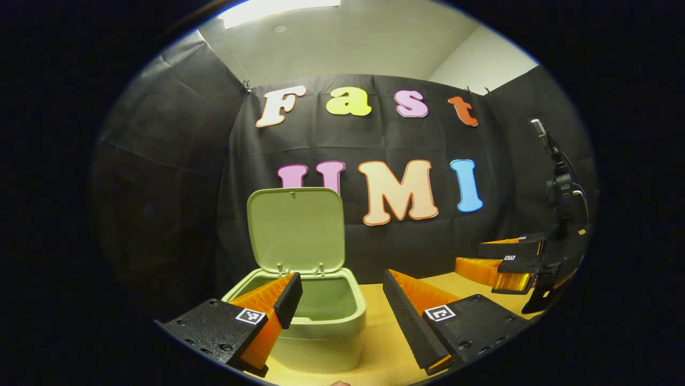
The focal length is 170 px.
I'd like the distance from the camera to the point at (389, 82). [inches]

About 29.9 in.

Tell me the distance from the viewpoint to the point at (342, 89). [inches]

It's roughly 30.2 in from the lens.

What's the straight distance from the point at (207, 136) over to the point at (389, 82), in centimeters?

Close to 100.6 cm.

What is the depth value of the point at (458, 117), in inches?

Close to 27.9 in.

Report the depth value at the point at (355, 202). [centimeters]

It's 70.1 cm away.

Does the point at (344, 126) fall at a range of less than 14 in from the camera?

No.

